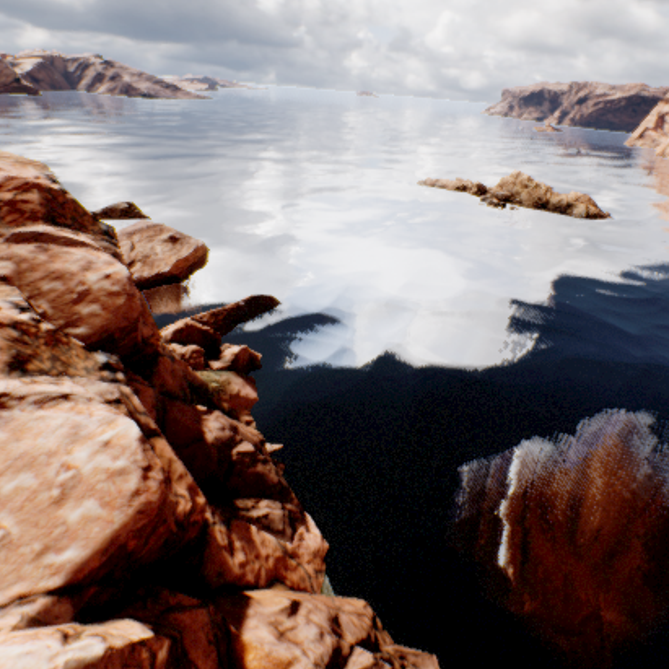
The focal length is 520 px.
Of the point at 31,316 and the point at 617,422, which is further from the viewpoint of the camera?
the point at 617,422

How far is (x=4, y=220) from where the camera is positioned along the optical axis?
9.84 meters

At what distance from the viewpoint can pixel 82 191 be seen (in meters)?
37.5

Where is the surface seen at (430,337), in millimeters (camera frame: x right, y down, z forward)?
(3624, 21, 19192)

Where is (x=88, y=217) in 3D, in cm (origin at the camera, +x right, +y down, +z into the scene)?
(-505, -252, 1122)

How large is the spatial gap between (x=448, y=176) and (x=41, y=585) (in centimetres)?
5273

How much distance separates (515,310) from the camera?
2169 centimetres

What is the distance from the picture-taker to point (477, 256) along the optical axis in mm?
28165

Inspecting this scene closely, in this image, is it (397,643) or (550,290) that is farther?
(550,290)

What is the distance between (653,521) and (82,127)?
261 ft

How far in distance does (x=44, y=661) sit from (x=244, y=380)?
1116 cm

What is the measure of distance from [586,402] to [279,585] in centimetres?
1079

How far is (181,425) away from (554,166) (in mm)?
67867

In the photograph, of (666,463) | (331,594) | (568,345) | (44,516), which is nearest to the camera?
(44,516)

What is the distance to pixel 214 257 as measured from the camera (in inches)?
1028

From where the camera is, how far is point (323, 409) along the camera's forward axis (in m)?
15.0

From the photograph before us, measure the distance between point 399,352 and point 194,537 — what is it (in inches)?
442

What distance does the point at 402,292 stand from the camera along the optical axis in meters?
23.1

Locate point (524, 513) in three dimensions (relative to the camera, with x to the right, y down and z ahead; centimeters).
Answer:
(427, 387, 1177)

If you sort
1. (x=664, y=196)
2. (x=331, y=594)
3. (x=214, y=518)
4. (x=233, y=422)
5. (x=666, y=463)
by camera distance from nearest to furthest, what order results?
(x=214, y=518), (x=331, y=594), (x=233, y=422), (x=666, y=463), (x=664, y=196)

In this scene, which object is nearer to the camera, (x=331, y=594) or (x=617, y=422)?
(x=331, y=594)

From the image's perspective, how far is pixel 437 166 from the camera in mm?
58773

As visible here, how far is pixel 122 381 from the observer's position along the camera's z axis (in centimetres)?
829
